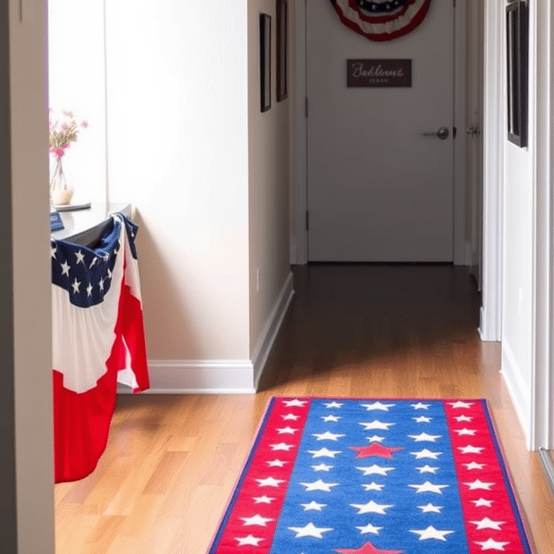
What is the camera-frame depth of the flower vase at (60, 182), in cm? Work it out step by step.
Opposite edges: (59, 156), (59, 209)
True size across the view ≈ 21.1 cm
Size in pixels = 209 - 156 = 53 px
Focal length ≈ 1180 px
Distance from the camera = focal length * true size / size in pixels = 1180 * 21.1 / 53 = 469.8 cm
